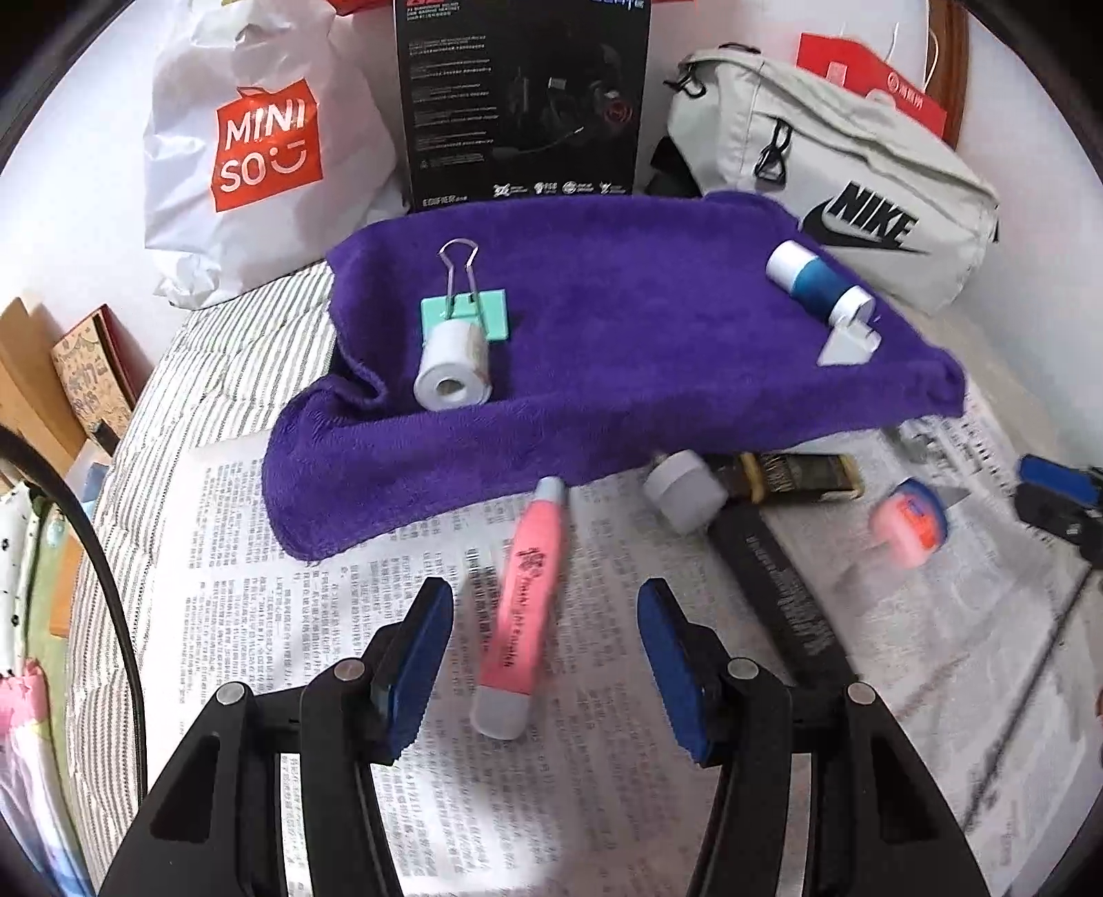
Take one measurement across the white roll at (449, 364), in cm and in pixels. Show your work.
Actual size ≈ 2.7 cm
Edge pixels: (420, 367), (488, 361)
Size in pixels = √((488 − 420)² + (367 − 361)²) = 68 px
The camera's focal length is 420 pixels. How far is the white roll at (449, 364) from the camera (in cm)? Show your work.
Distance from the camera = focal length × actual size ÷ size in pixels = 420 × 2.7 ÷ 68 = 16.7 cm
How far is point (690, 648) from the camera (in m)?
0.082
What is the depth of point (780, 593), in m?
0.121
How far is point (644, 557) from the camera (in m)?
0.143
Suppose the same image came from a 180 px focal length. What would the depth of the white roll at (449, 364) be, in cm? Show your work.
Distance from the camera = focal length × actual size ÷ size in pixels = 180 × 2.7 ÷ 68 = 7.1 cm
